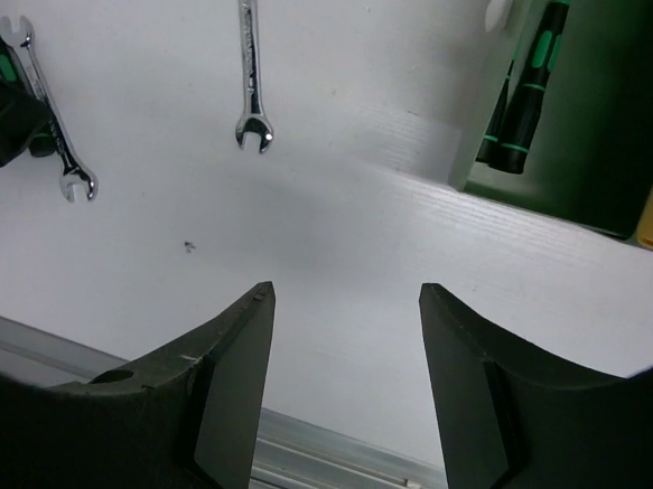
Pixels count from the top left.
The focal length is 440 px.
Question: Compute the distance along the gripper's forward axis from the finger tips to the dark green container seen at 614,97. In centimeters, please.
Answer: 15.4 centimetres

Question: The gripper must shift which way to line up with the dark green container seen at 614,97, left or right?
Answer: right

